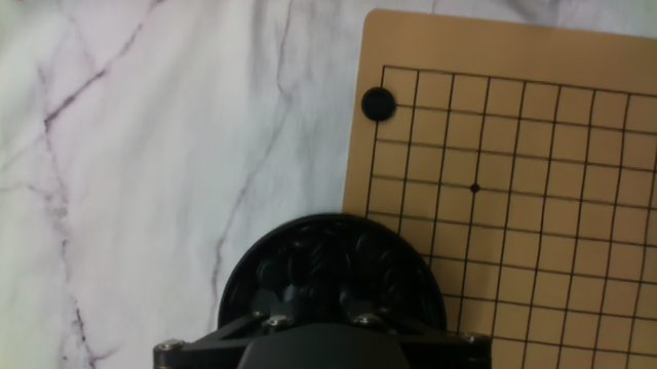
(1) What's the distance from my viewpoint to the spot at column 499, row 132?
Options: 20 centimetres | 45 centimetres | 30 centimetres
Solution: 30 centimetres
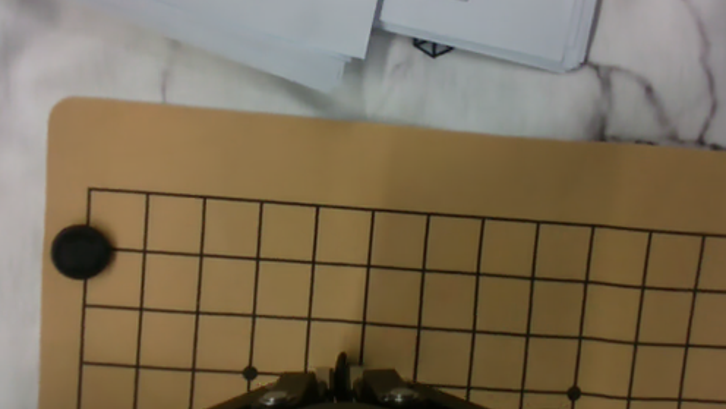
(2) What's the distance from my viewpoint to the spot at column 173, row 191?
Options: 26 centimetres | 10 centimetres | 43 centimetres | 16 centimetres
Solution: 26 centimetres
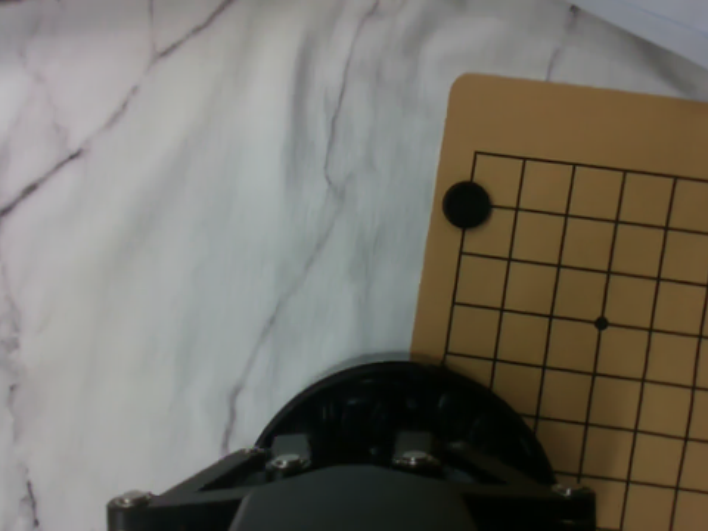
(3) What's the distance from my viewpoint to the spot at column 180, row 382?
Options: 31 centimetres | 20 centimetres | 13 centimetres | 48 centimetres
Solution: 31 centimetres
